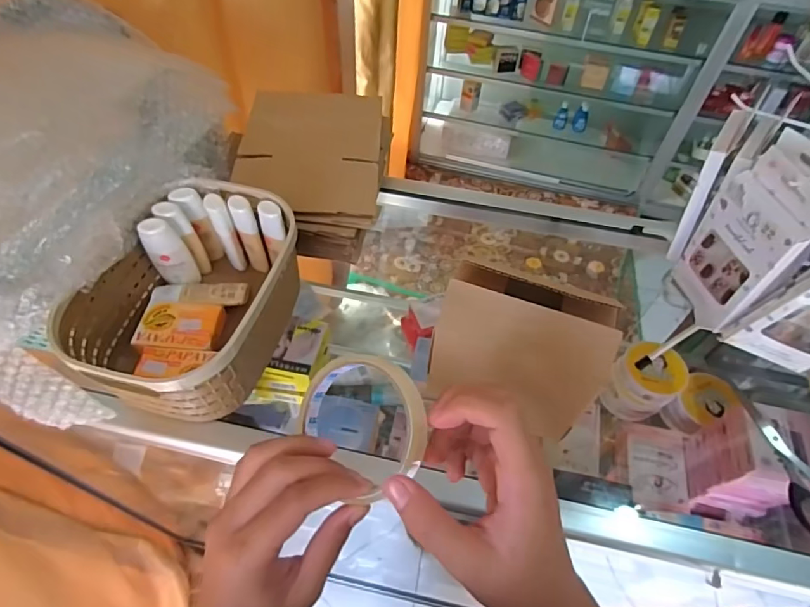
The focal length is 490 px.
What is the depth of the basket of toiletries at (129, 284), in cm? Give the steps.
Edge pixels: (52, 311), (292, 311)
Physical span ≈ 22.7 cm
Span in pixels = 292 - 52 = 240 px
Depth = focal length · physical span / span in pixels = 490 · 22.7 / 240 = 46.3 cm
